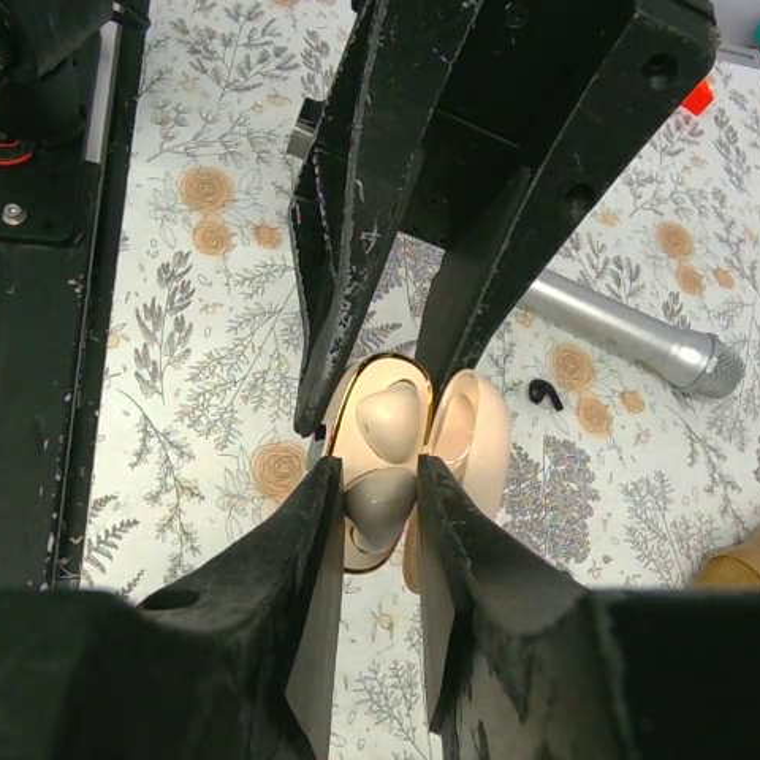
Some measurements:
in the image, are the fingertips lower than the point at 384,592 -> No.
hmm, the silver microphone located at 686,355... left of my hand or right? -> Right.
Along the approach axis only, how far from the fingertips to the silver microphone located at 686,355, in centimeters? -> Approximately 26.7 centimeters.
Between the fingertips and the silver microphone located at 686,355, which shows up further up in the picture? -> The silver microphone located at 686,355.
